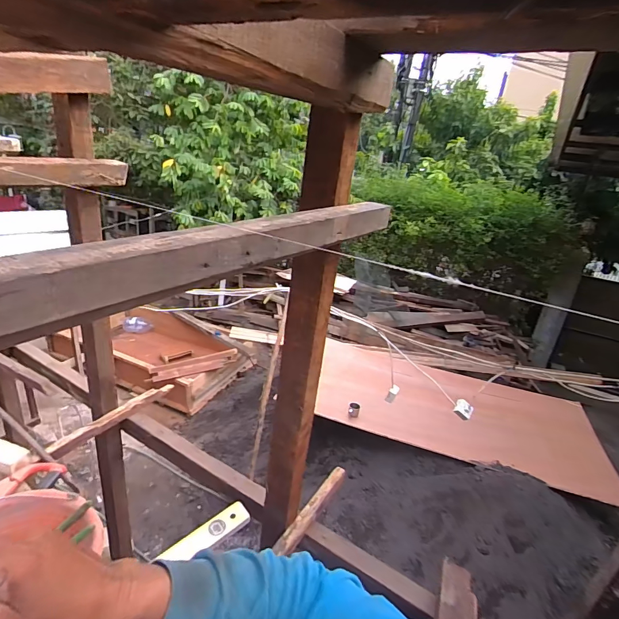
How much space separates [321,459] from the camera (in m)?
2.748

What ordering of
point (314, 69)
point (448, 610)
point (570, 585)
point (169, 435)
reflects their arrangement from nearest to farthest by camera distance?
1. point (314, 69)
2. point (448, 610)
3. point (169, 435)
4. point (570, 585)

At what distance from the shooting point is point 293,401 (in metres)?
0.782

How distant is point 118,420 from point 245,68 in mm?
1178

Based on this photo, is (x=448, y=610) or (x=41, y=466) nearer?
(x=448, y=610)

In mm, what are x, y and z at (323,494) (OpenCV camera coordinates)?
(36, 475, 987)

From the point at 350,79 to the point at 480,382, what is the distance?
249.1 centimetres

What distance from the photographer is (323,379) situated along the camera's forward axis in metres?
2.646

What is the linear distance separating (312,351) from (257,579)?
41.0 cm

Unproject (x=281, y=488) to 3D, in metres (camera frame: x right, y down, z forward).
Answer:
(-0.064, 0.400, 0.860)

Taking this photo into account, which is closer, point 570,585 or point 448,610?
point 448,610

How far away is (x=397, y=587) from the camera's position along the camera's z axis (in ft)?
2.778

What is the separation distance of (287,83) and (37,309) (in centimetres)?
31.9

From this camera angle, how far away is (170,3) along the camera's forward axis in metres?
0.212

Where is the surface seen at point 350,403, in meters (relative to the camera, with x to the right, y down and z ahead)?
(0.284, 0.649, 2.650)

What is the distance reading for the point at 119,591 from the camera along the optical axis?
30.8 cm

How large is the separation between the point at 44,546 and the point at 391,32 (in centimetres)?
57.9

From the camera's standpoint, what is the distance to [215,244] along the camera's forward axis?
1.216ft

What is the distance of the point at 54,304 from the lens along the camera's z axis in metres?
0.255

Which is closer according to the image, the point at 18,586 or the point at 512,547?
the point at 18,586

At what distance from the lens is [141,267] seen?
306 mm

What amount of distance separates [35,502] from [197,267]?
678mm

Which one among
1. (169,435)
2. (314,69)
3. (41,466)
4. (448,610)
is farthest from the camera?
(169,435)
